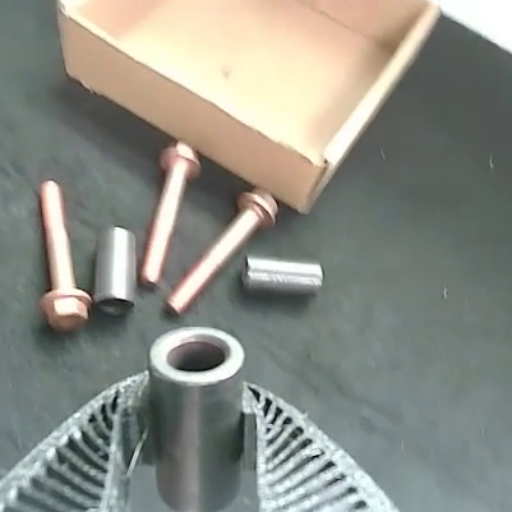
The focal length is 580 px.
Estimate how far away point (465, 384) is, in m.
0.282
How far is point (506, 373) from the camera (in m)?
0.289
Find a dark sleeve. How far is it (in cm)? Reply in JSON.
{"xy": [197, 434], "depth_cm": 11.6}
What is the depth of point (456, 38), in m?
0.420
